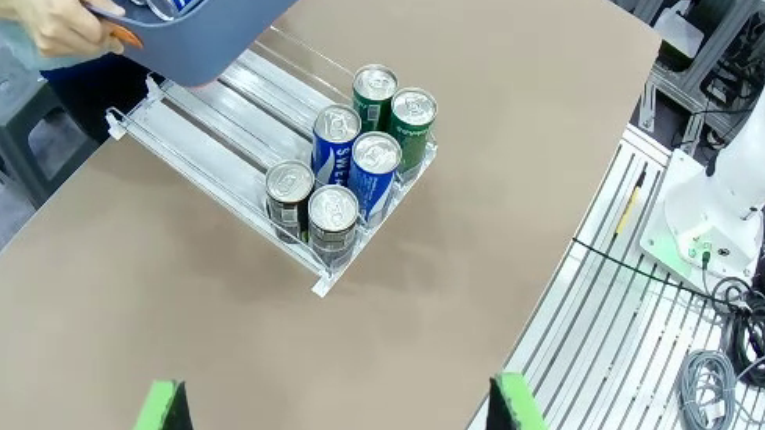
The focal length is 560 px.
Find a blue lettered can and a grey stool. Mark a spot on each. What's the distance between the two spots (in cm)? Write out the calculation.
Blue lettered can: pixel (340, 125), depth ≈ 59.5 cm
Grey stool: pixel (5, 99), depth ≈ 132.3 cm
Difference across the image ≈ 93.4 cm
Depth difference = 132.3 − 59.5 = 72.8 cm
Distance = √(difference across the image² + depth difference²) = √(93.4² + 72.8²) = 118.4 cm
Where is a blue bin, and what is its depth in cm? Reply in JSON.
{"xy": [224, 16], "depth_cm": 52.9}
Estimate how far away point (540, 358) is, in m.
0.77
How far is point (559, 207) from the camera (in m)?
0.73
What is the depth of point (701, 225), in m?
0.79
